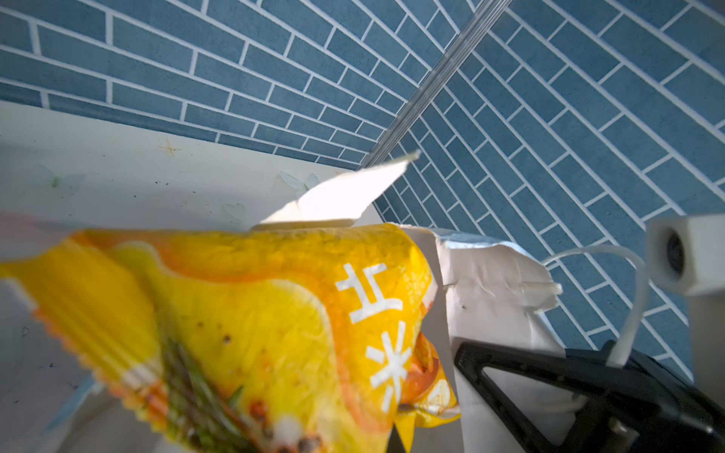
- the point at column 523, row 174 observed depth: 21 inches
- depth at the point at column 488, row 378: 5 inches
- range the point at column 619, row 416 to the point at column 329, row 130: 25 inches
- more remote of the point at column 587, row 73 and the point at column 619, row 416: the point at column 587, row 73
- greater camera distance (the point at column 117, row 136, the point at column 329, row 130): the point at column 329, row 130
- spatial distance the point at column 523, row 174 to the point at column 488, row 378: 21 inches
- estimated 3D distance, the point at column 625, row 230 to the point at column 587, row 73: 11 inches
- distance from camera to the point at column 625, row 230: 17 inches
